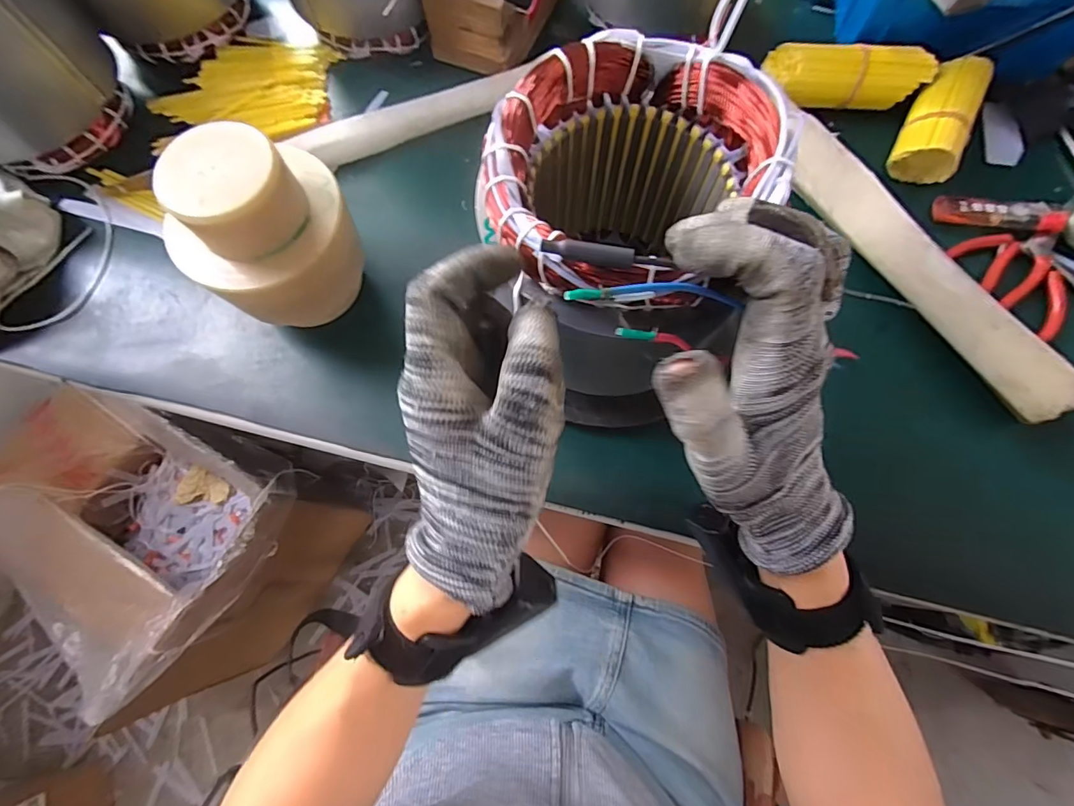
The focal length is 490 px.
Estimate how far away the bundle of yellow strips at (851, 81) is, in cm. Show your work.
Opposite edges: (761, 65), (939, 70)
Real size ≈ 15.3 cm
Size in pixels = √((939 − 761)² + (70 − 65)²) = 178 px
Distance from the camera = focal length × real size ÷ size in pixels = 490 × 15.3 ÷ 178 = 42.1 cm
